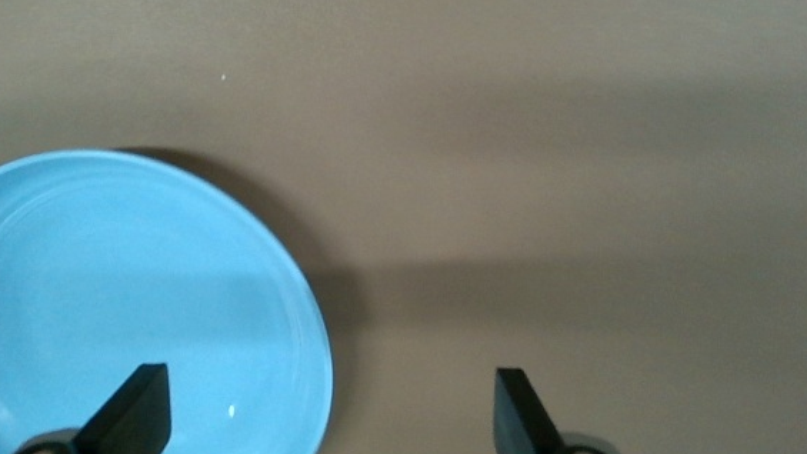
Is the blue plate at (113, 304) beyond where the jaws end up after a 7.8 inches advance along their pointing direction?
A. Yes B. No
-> B.
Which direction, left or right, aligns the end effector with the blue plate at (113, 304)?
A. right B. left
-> B.
